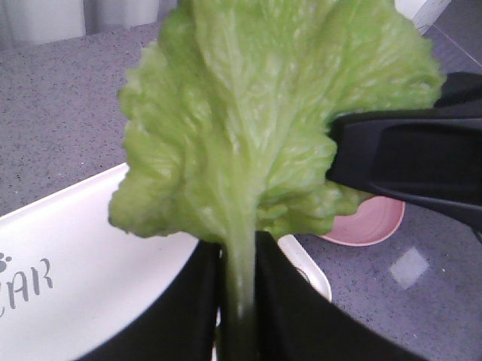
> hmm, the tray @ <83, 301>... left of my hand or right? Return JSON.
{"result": "left"}
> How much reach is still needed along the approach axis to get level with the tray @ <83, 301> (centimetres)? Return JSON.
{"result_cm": 17.8}
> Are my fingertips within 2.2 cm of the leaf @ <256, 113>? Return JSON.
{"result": false}
